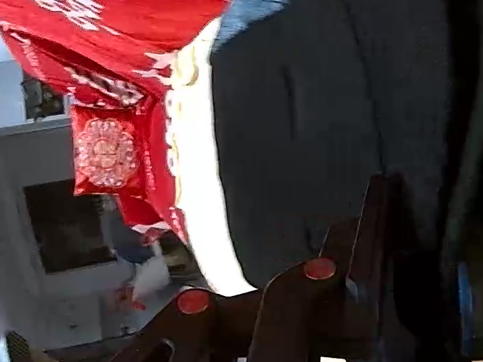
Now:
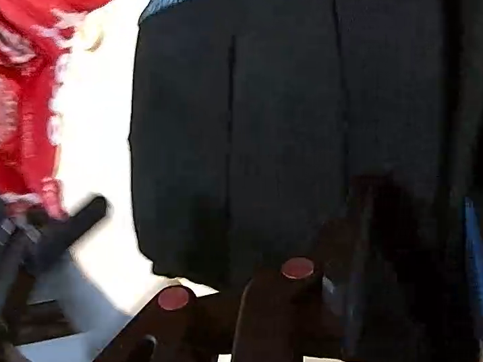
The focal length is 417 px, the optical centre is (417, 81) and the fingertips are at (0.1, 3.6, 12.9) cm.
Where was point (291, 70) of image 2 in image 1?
[327, 86]
